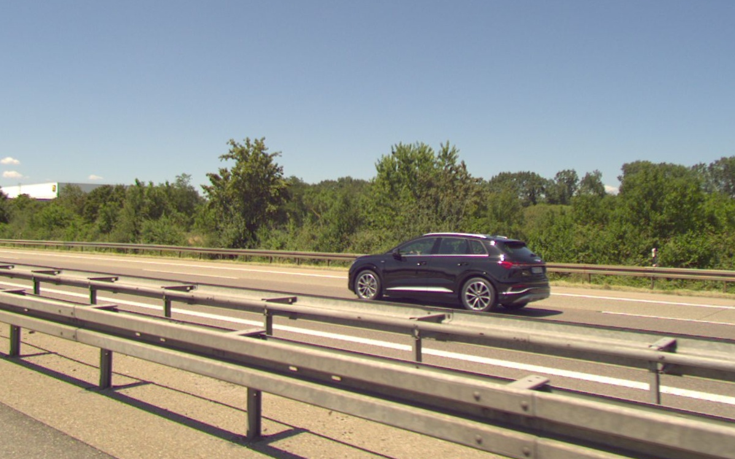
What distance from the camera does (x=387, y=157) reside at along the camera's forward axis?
3510 cm

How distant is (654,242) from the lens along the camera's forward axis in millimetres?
23088

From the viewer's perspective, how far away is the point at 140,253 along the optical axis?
1650 inches

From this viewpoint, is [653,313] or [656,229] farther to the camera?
[656,229]

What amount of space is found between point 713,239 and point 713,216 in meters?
0.81

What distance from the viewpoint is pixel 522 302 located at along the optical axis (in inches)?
464

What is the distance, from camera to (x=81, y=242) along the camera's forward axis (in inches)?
1944

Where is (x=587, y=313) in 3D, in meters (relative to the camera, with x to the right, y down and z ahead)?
(3.87, 1.43, 11.18)

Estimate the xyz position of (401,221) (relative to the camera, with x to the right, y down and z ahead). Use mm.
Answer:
(1613, -419, 30101)

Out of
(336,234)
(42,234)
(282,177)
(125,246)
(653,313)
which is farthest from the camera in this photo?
(42,234)

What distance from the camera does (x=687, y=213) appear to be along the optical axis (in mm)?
23024

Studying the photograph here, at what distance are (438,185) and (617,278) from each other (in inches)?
755

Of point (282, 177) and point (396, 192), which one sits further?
point (282, 177)

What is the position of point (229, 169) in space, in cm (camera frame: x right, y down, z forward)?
(-821, -348, 3598)

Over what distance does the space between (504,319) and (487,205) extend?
675 inches

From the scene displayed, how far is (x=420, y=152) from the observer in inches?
1290

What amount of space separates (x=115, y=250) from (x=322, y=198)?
15.3 meters

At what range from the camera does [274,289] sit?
57.0 ft

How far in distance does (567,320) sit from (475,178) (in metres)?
17.6

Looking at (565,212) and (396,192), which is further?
(396,192)

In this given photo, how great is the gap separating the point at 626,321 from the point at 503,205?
16.5m

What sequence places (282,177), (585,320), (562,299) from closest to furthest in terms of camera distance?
(562,299) < (585,320) < (282,177)

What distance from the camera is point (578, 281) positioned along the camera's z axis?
11.2 metres
